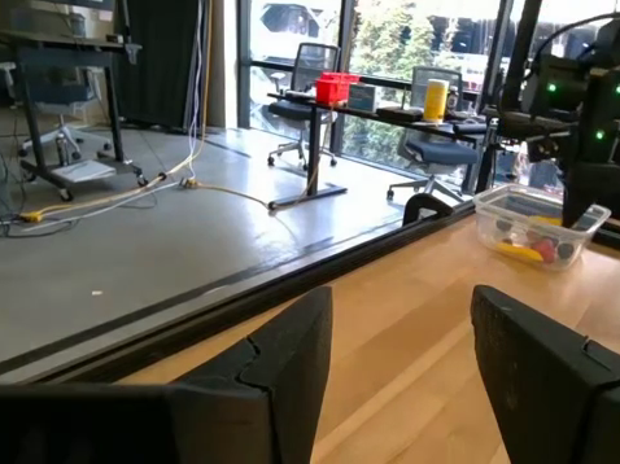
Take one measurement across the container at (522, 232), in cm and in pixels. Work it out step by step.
Actual span ≈ 15.0 cm
Opposite edges: (477, 211), (588, 241)
Span in pixels = √((588 - 477)² + (241 - 211)²) = 115 px
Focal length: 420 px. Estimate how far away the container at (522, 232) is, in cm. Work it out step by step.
Depth = focal length · actual span / span in pixels = 420 · 15.0 / 115 = 54.8 cm
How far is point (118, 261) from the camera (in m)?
2.094
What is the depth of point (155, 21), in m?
4.206
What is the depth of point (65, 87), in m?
3.214
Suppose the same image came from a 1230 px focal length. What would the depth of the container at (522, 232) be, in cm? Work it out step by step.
Depth = focal length · actual span / span in pixels = 1230 · 15.0 / 115 = 160.4 cm
